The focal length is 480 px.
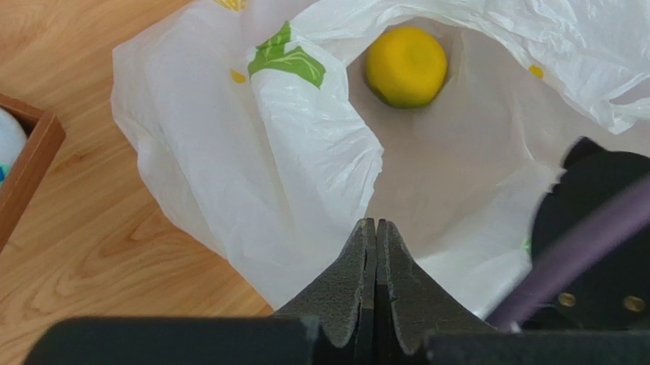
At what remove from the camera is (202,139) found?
0.693ft

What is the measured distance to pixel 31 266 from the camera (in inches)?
13.43

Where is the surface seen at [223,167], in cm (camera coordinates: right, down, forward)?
(-4.2, -0.6, 20.8)

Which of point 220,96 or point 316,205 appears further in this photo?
point 220,96

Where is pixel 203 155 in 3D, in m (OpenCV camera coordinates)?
(-0.051, -0.012, 0.210)

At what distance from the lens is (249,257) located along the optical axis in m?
0.202

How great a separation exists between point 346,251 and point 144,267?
0.929 ft

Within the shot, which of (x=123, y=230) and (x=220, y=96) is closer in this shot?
(x=220, y=96)

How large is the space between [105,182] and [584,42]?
33.0cm

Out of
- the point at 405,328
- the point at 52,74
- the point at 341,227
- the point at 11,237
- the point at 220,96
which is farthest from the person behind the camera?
the point at 52,74

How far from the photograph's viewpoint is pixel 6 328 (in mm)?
331

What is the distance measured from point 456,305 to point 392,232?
0.051 m

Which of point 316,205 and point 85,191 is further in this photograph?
point 85,191

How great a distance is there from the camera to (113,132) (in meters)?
0.373

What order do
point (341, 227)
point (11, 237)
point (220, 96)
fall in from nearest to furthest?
1. point (341, 227)
2. point (220, 96)
3. point (11, 237)

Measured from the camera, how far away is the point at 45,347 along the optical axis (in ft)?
0.118

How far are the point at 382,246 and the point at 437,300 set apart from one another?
3.6 cm

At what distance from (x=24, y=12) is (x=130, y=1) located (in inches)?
2.84

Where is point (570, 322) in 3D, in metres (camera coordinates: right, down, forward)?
(0.073, 0.042, 0.135)

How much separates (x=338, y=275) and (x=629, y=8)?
0.735ft

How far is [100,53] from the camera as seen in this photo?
0.380 metres

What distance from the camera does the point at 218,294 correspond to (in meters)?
0.376

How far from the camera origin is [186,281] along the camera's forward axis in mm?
370
